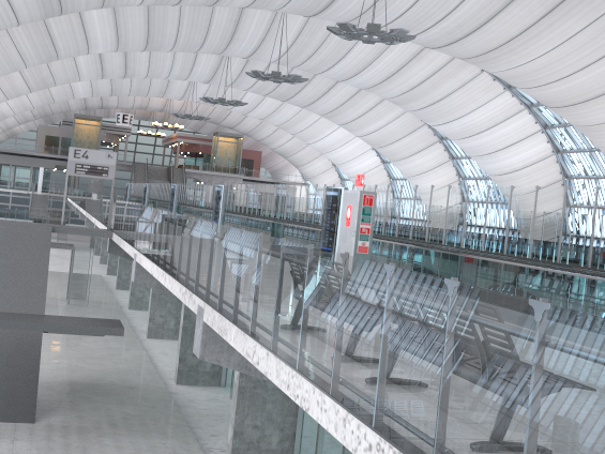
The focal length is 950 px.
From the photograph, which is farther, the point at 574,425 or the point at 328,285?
the point at 328,285

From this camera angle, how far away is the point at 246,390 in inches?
914

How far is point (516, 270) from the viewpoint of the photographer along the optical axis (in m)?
14.2

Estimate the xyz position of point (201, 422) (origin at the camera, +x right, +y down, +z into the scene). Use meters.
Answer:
(-2.90, 5.64, 27.67)

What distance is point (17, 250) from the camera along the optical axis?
28.1m

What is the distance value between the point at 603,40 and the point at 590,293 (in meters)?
39.1

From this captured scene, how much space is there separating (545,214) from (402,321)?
11.4m

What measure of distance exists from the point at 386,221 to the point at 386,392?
1848 centimetres

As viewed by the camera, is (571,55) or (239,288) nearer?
(239,288)

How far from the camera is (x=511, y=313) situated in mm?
4457

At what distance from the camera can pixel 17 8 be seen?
146 feet

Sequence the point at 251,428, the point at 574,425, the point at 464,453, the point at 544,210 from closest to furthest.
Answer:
the point at 574,425
the point at 464,453
the point at 544,210
the point at 251,428

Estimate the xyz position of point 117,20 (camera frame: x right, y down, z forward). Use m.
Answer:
(-11.86, -13.21, 60.84)

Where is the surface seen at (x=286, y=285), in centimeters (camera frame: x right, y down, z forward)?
(-14, 52, 857)

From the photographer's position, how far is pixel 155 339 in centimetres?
4231

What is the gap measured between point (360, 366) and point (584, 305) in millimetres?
6772

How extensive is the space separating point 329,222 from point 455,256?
12.6 feet

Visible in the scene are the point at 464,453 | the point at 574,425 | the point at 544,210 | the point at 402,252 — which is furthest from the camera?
the point at 402,252

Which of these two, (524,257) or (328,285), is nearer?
(328,285)

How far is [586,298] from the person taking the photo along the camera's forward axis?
40.4ft

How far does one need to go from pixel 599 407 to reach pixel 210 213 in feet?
124

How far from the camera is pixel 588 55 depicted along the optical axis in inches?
1938

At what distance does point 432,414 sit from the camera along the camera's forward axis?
5.23 m
